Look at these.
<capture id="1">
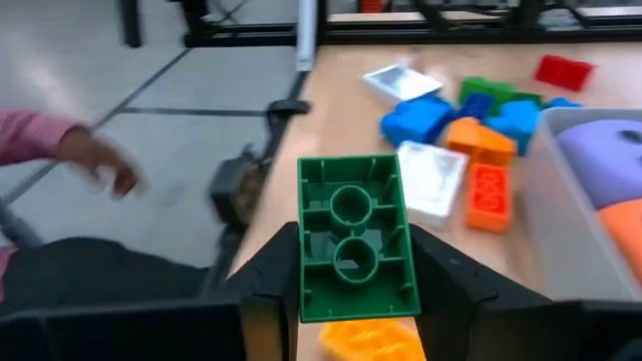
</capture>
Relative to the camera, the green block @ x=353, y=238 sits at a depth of 3 inches.
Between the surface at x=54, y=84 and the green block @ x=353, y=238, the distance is 126 inches.
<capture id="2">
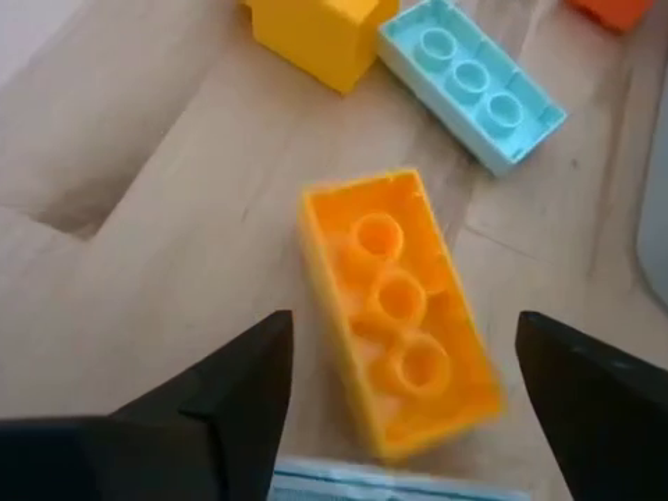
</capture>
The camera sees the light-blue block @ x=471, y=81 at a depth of 6 inches.
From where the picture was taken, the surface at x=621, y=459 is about 3 inches away.
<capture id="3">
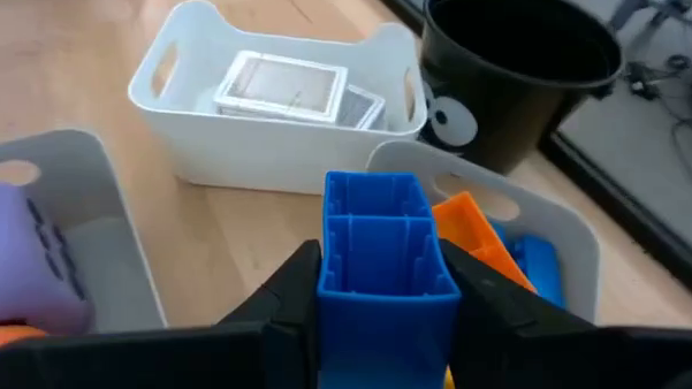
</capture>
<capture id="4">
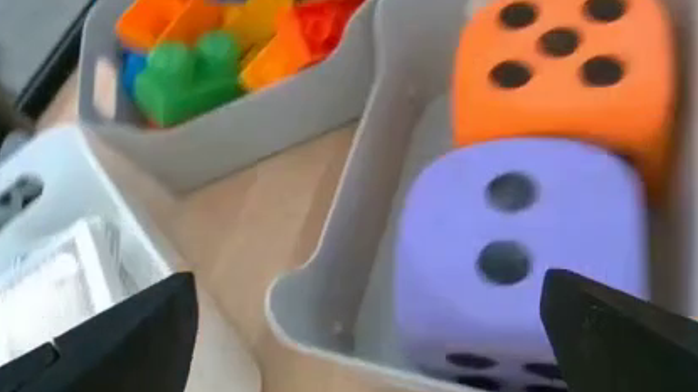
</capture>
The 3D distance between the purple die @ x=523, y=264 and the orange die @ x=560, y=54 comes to 4 inches.
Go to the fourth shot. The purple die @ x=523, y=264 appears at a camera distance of 7 inches.
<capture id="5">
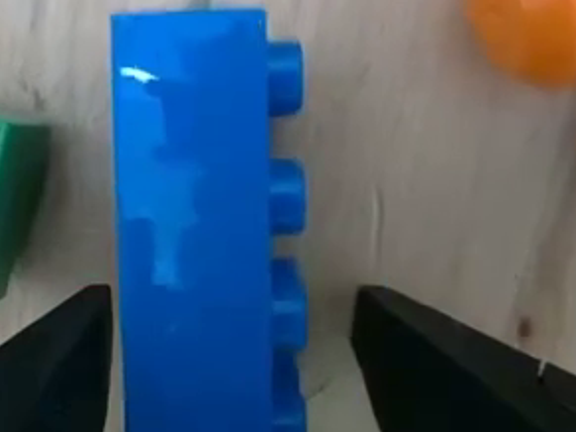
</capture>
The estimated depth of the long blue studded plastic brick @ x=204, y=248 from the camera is 3 inches.
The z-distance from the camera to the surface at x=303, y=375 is 4 inches.
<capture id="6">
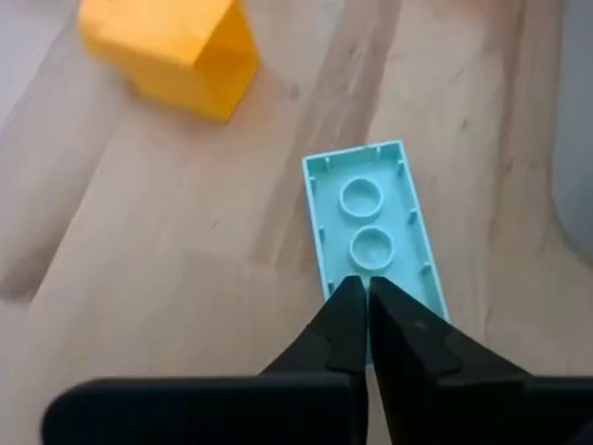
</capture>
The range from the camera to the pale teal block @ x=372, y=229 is 4 inches.
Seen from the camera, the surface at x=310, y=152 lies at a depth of 5 inches.
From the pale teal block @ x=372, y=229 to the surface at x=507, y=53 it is 3 inches.
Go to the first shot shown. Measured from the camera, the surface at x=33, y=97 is 90 inches away.
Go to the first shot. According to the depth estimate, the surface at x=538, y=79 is 18 inches from the camera.
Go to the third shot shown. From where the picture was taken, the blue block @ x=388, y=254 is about 4 inches away.
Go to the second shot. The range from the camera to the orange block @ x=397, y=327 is 4 inches.
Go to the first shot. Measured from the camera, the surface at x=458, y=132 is 13 inches away.
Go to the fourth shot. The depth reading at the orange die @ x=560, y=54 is 9 inches.
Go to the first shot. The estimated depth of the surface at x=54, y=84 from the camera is 95 inches.
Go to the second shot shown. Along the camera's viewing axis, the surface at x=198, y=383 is 3 inches out.
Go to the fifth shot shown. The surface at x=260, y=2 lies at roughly 4 inches from the camera.
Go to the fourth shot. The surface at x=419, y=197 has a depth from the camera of 8 inches.
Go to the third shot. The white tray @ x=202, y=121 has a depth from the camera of 9 inches.
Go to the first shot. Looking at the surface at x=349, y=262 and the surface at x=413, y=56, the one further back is the surface at x=413, y=56.
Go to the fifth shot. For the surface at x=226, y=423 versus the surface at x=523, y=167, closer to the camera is the surface at x=226, y=423.
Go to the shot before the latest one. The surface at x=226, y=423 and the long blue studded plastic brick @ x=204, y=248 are 1 inch apart.
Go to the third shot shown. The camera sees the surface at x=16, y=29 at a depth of 15 inches.
